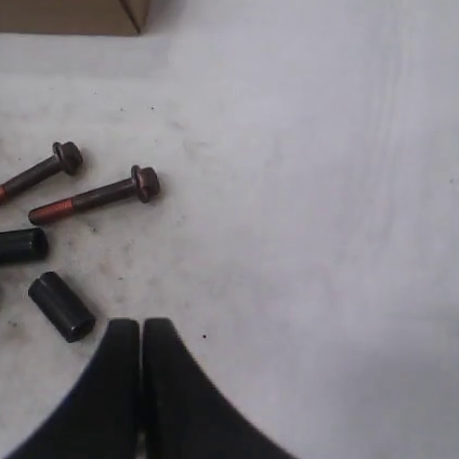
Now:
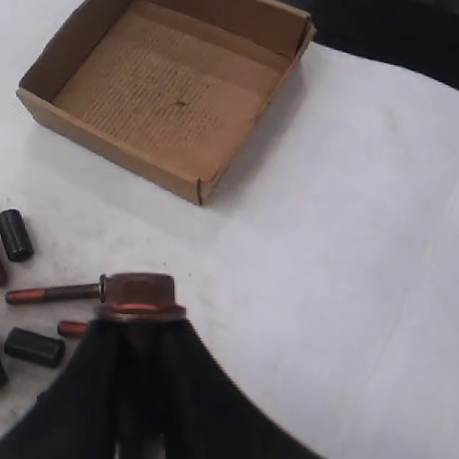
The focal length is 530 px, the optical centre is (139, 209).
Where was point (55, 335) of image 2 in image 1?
[29, 226]
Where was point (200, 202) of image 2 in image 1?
[138, 30]
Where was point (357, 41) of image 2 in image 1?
out of view
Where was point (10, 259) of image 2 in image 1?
out of view
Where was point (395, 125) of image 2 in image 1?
out of view
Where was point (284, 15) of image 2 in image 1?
out of view
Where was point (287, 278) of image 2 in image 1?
[263, 64]
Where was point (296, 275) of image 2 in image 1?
[272, 57]
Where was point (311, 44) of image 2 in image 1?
out of view
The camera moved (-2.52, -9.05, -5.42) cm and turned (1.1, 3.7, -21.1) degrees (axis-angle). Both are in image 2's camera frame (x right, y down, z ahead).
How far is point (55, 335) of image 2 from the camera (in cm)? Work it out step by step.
In image 1: (29, 226)
Lens distortion: small
Corrected for the turn = (29, 226) rotated by (-1.1, -3.7, 21.1) degrees = (-7, 189)
Shift in y = 189 - 335 = -146 px
Pixels from centre = 189 - 209 = -20 px
Depth = (focal length * move down - pixels from centre * move ahead) / shift = (530 * (-9.05) - (-20) * (-5.42)) / (-146) = (-4796.5 - 108.4) / (-146) = -4904.9 / (-146) = 33.6 cm
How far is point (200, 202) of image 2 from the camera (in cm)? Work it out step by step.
In image 1: (138, 30)
Lens distortion: small
Corrected for the turn = (138, 30) rotated by (-1.1, -3.7, 21.1) degrees = (167, 47)
Shift in y = 47 - 202 = -155 px
Pixels from centre = 47 - 209 = -162 px
Depth = (focal length * move down - pixels from centre * move ahead) / shift = (530 * (-9.05) - (-162) * (-5.42)) / (-155) = (-4796.5 - 878.04) / (-155) = -5674.54 / (-155) = 36.6 cm
